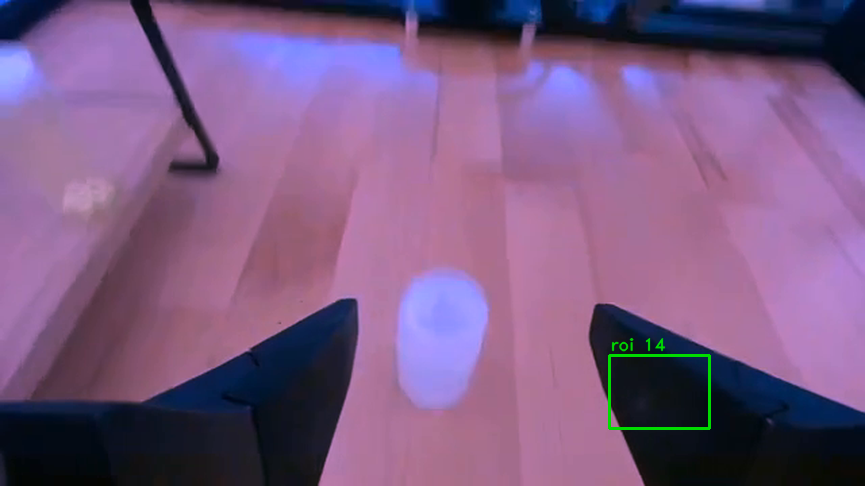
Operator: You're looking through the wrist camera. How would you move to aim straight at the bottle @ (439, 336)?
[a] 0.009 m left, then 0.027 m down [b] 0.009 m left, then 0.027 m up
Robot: [a]
